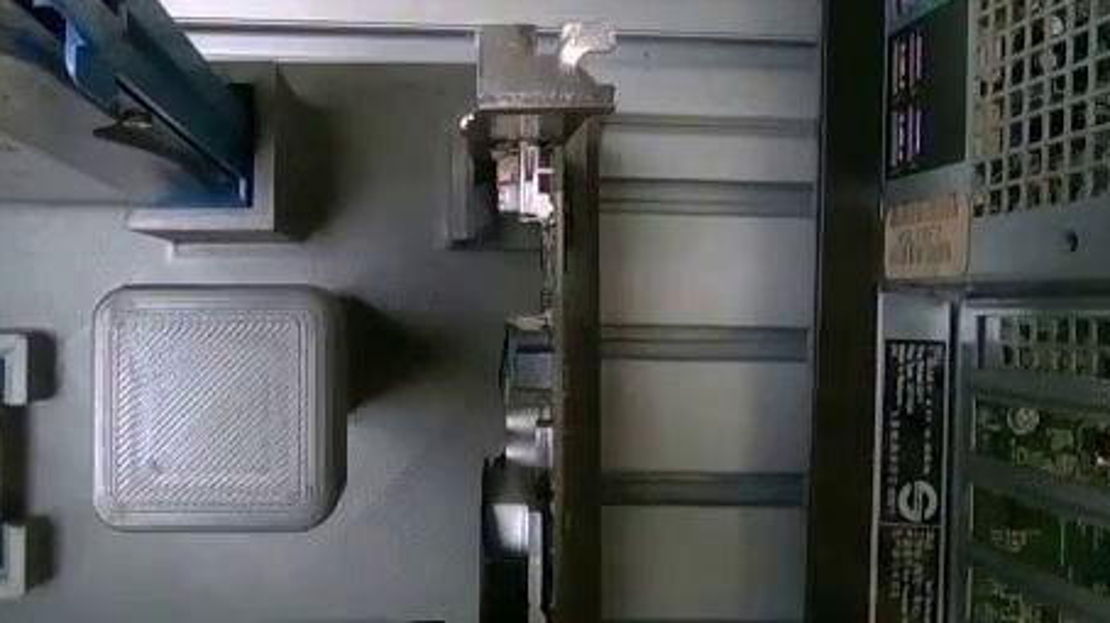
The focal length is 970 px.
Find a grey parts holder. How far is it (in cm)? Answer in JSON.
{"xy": [216, 379], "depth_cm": 11.0}
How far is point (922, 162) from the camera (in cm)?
22.3
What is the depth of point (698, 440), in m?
0.260
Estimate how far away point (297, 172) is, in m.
0.237
